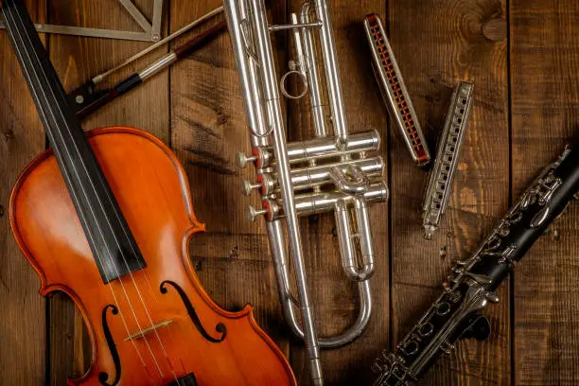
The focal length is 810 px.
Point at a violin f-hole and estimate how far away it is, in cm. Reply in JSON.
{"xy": [194, 314], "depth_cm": 67.9}
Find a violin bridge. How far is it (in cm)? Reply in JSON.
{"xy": [148, 330], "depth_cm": 67.3}
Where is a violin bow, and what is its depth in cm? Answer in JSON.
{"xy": [104, 96], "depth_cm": 75.3}
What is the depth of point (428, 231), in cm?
76.9
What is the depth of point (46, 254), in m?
0.68
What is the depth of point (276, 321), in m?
0.78
